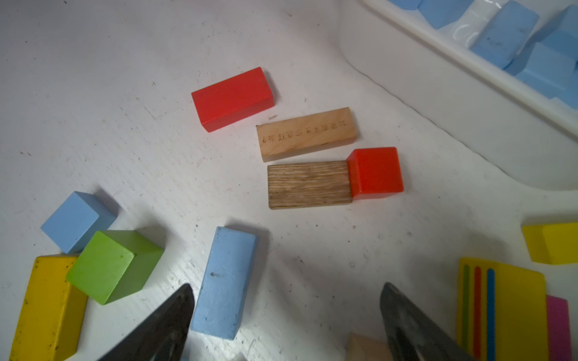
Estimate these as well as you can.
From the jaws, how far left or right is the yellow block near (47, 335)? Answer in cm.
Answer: Left by 15.0 centimeters.
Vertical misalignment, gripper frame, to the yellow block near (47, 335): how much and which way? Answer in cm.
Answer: Down by 4.9 centimeters.
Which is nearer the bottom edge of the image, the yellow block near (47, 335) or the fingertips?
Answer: The yellow block near (47, 335).
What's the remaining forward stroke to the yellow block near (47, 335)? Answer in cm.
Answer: 0.8 centimeters.
